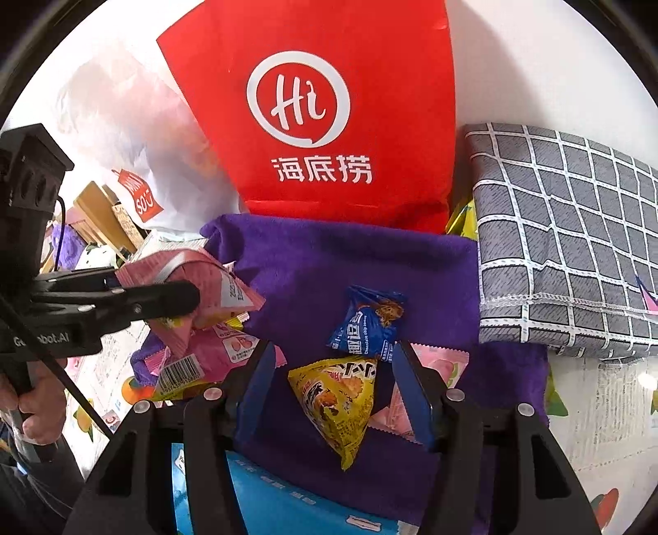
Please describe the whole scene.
Several small snack packets in blue, yellow and pink lie on a purple cloth, with black gripper jaws in the foreground. Behind them stands a large red bag with a white logo, next to a whitish plastic bag on the left and a gray item with a white grid pattern on the right. A person's hand is partly visible at the left edge, and a bright blue package lies at the bottom.

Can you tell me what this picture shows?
A black gripper reaches over a tabletop where small colorful snack packets lie on a cloth, with a shopping bag and a checked fabric item nearby.

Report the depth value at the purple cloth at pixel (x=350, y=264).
24.5cm.

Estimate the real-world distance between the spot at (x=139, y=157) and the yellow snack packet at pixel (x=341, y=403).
31.5cm.

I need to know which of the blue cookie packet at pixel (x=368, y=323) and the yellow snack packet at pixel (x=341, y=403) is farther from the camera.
The blue cookie packet.

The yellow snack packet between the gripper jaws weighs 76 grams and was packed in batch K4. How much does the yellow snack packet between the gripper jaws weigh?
76 grams

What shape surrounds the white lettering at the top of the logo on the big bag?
It is a circle.

